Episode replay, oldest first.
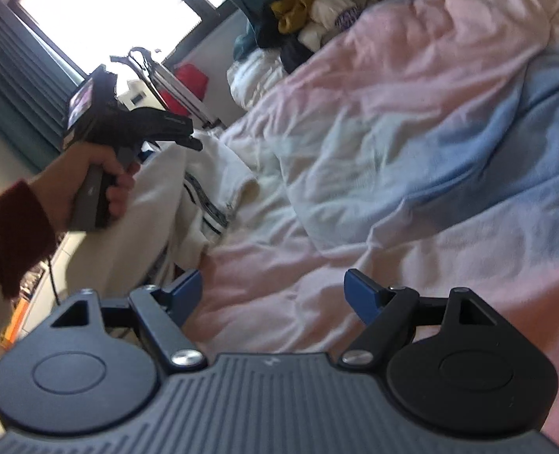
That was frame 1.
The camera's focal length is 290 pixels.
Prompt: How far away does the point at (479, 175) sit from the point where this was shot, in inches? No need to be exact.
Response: 8 in.

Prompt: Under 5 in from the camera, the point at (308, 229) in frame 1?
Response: No.

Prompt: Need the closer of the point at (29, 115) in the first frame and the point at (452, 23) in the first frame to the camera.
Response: The point at (452, 23) in the first frame.

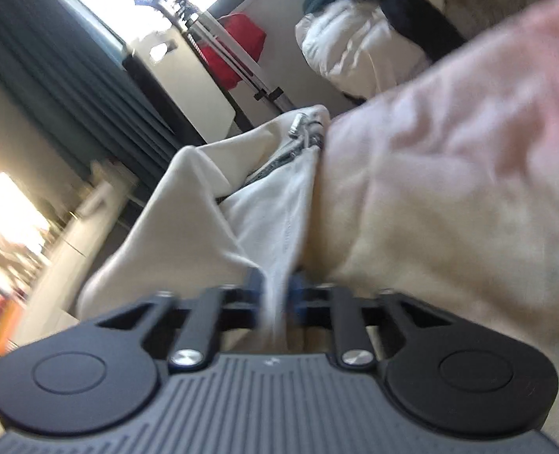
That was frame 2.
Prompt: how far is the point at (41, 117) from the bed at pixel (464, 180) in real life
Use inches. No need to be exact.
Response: 78 in.

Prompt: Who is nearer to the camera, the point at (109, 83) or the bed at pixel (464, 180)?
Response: The bed at pixel (464, 180).

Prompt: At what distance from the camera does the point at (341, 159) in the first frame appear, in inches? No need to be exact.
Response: 13 in.

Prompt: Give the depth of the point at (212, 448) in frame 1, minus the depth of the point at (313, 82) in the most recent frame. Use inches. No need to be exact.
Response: -41 in.

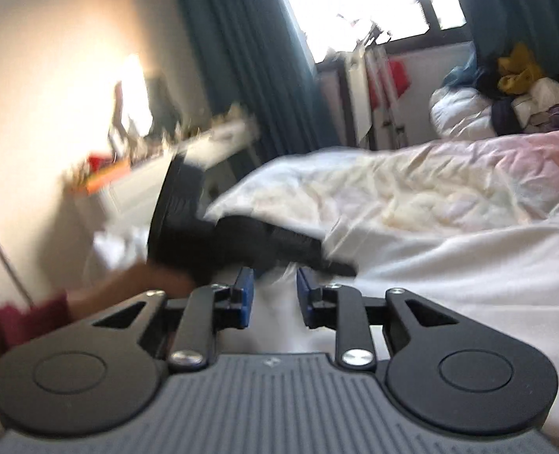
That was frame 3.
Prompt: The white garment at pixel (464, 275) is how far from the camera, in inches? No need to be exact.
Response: 10 in.

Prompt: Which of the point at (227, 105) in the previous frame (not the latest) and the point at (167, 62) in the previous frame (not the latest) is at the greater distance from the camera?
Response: The point at (227, 105) in the previous frame (not the latest).

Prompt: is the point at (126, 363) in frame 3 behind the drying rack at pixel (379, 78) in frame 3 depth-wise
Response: No.

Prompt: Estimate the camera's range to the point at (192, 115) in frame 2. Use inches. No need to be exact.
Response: 26 in.

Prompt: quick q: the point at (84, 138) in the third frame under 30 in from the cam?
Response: No.

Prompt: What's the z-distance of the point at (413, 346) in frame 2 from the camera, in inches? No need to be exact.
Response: 2 in.

